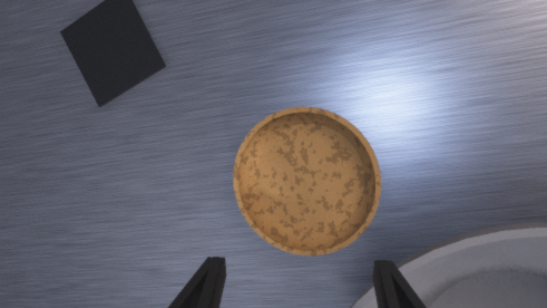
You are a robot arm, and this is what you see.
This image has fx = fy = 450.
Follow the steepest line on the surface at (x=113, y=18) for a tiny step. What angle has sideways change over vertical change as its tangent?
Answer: 90 deg
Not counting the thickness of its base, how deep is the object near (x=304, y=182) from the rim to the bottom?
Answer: 1 cm
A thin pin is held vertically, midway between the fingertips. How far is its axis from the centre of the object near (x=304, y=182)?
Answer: 2 cm
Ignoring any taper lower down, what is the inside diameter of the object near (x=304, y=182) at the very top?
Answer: 7 cm
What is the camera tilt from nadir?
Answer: 19 deg
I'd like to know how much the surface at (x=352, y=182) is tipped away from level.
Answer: 0 deg
